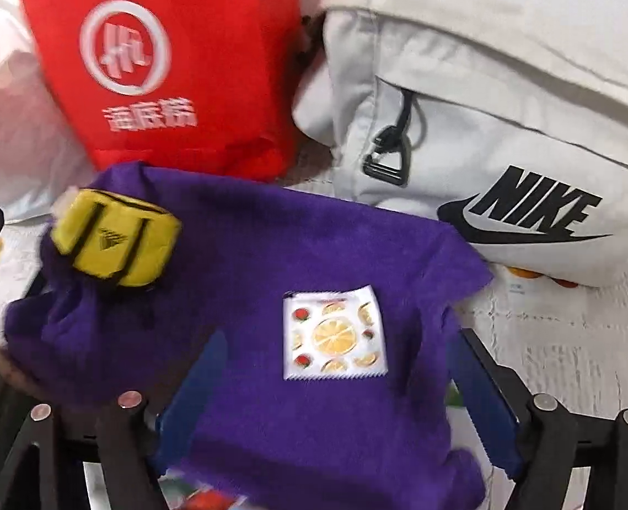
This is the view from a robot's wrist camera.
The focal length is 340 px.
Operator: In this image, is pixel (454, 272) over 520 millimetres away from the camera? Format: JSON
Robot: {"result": false}
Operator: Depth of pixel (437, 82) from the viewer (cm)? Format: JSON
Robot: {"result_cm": 16.9}
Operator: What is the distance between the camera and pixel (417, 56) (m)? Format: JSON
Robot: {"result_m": 0.166}
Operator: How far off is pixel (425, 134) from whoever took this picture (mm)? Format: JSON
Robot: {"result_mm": 193}
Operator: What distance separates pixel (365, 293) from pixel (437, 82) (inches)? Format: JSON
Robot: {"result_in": 5.8}
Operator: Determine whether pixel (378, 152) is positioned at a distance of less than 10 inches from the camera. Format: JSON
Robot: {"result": true}
